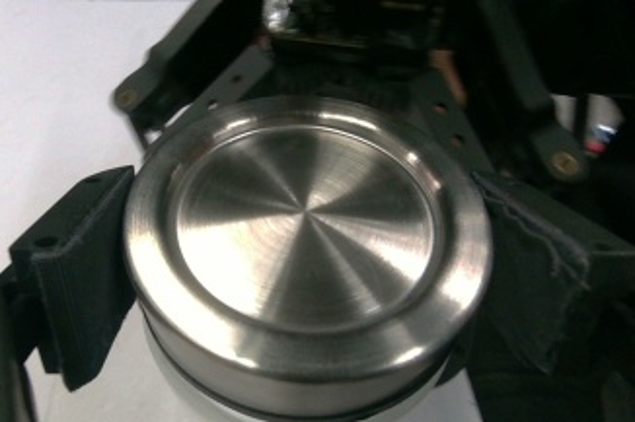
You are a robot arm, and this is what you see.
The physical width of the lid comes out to 2.7 inches.
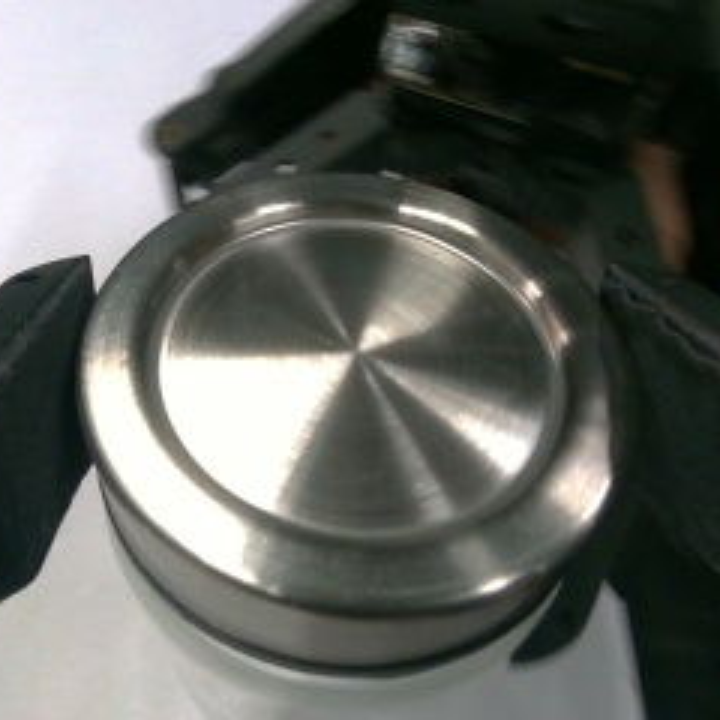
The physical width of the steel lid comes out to 2.5 inches.
